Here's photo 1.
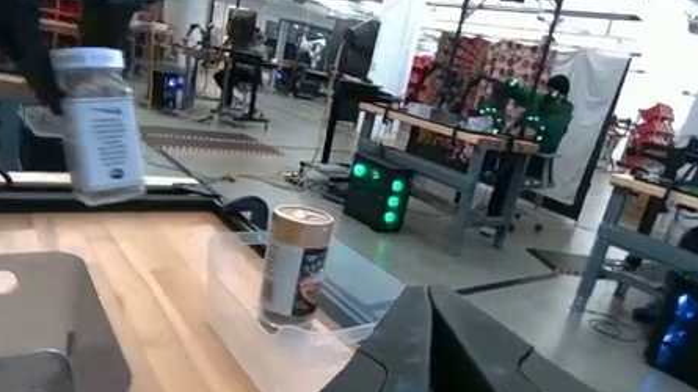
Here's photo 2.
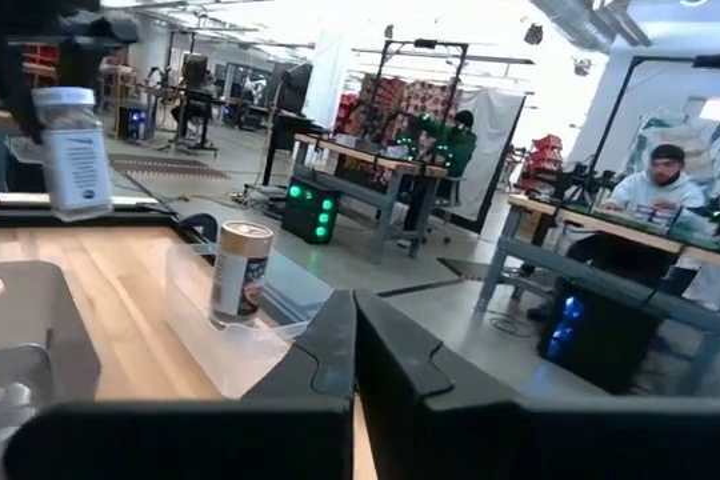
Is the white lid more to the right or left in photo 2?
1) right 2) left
2
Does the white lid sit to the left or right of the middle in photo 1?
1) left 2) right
1
